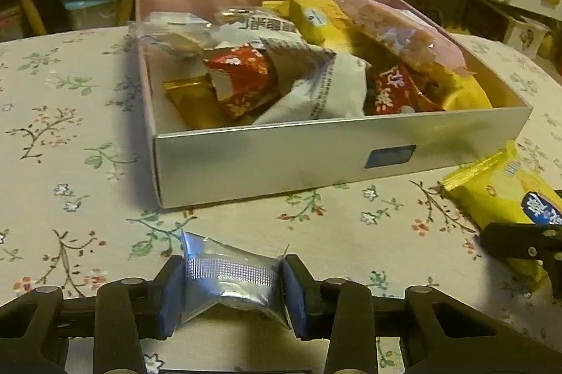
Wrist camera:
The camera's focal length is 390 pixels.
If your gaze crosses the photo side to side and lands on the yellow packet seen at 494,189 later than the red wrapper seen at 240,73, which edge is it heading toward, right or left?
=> right
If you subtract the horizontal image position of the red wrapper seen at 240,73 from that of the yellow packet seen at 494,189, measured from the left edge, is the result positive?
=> yes
